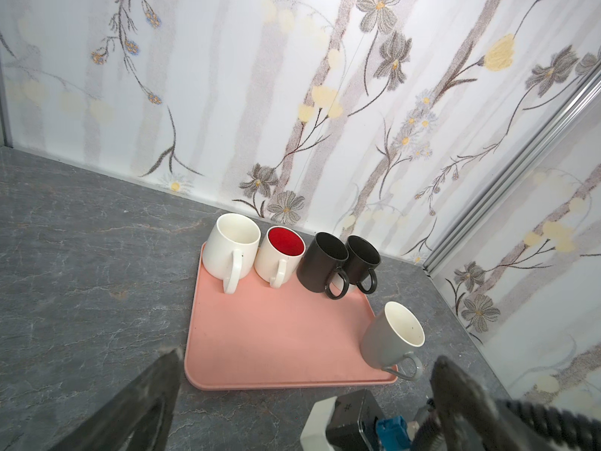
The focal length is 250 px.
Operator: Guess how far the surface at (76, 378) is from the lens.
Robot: 28.5 cm
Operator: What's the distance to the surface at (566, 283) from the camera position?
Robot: 60.3 cm
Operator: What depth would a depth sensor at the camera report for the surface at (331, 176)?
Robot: 69.2 cm
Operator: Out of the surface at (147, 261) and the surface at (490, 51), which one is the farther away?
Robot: the surface at (490, 51)
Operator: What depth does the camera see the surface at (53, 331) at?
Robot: 30.8 cm
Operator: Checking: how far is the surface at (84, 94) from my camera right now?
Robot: 49.4 cm
